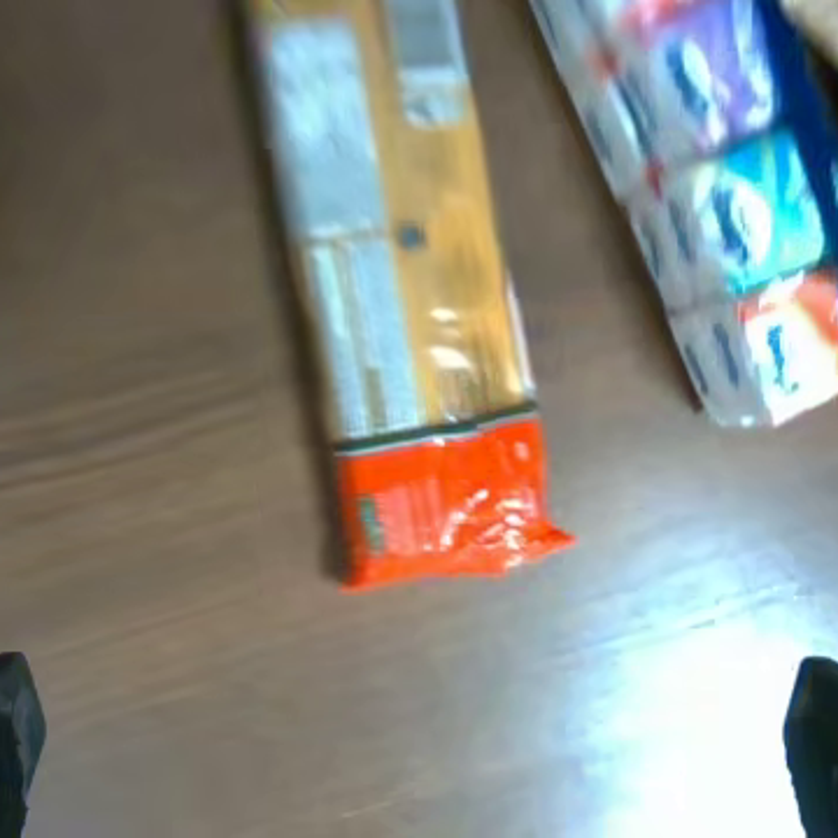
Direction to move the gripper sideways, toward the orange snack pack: left.
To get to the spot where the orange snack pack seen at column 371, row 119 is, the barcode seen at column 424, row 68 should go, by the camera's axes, 2.1 centimetres to the left, 2.1 centimetres down and 0.3 centimetres back.
